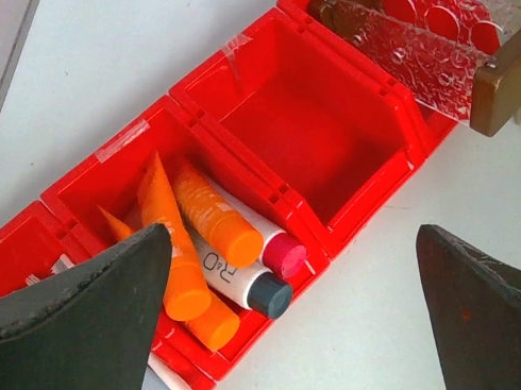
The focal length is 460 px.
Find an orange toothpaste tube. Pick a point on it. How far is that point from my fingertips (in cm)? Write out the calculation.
Where the fingertips would meet: pixel (291, 237), depth ≈ 14.9 cm
Orange toothpaste tube: pixel (219, 223), depth ≈ 30.9 cm
Forward = object depth - fingertip depth = 30.9 - 14.9 = 16.0 cm
Right of the fingertips ≈ -5.0 cm
Down from the fingertips ≈ 1.1 cm
Total distance = √(forward² + right² + down²) = √(16.0² + (-5.0)² + 1.1²) = 16.8 cm
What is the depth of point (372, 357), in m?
0.36
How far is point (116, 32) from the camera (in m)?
0.48
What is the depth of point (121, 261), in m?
0.11
